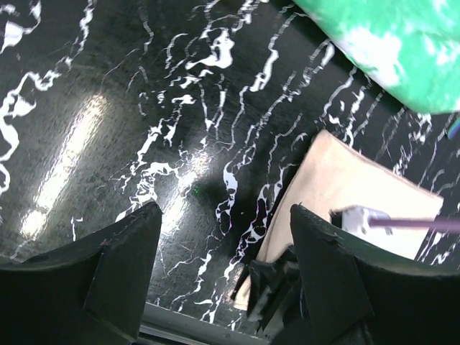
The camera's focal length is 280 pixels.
distance left right from fingers to the cloth seen at (x=403, y=42)? I need it in cm.
Right by 19.2 cm
Still short of the tan napkin seen at (x=334, y=179) after the jaws advance 7 cm straight ahead? (yes/no)
Yes
Is the tan napkin seen at (x=334, y=179) leftward or rightward of the gripper?
Right
